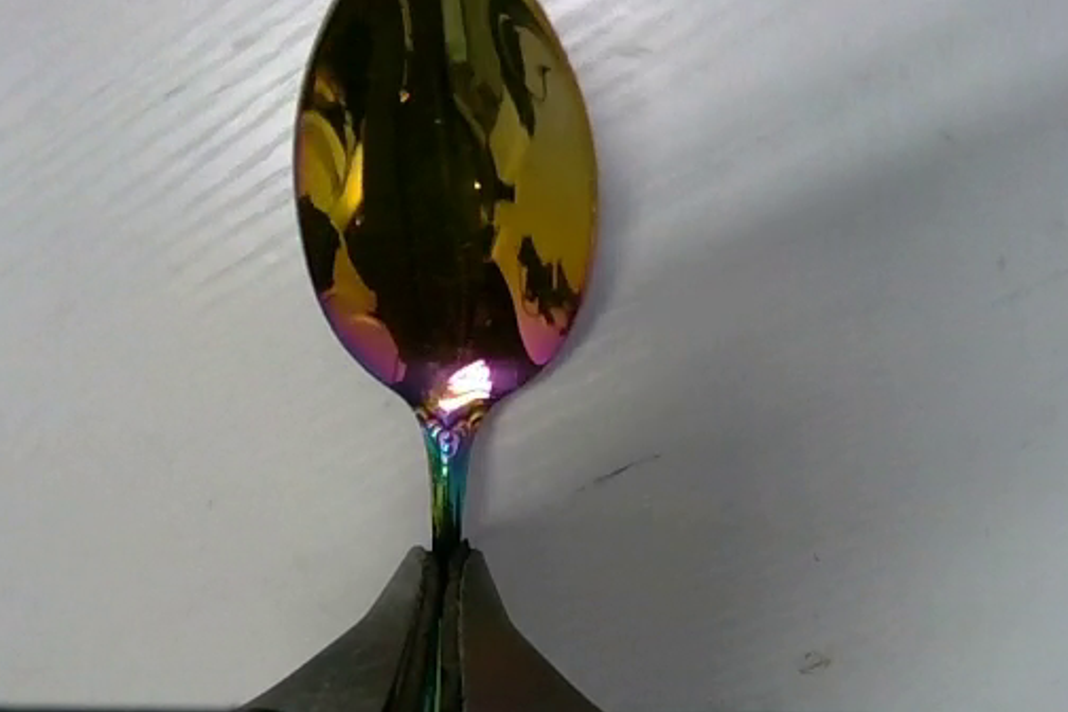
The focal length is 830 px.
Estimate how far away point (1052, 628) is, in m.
0.15
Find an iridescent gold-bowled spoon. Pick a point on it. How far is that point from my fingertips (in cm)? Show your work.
Where the fingertips would meet: at (448, 571), depth: about 14.9 cm
Iridescent gold-bowled spoon: at (446, 170), depth: about 11.8 cm
Forward = object depth - fingertip depth = 11.8 - 14.9 = -3.1 cm
Right of the fingertips: about 0.1 cm
Down from the fingertips: about -6.1 cm
Total distance = sqrt(forward^2 + right^2 + down^2) = sqrt((-3.1)^2 + 0.1^2 + (-6.1)^2) = 6.8 cm
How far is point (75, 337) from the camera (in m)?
0.15
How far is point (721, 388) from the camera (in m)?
0.14
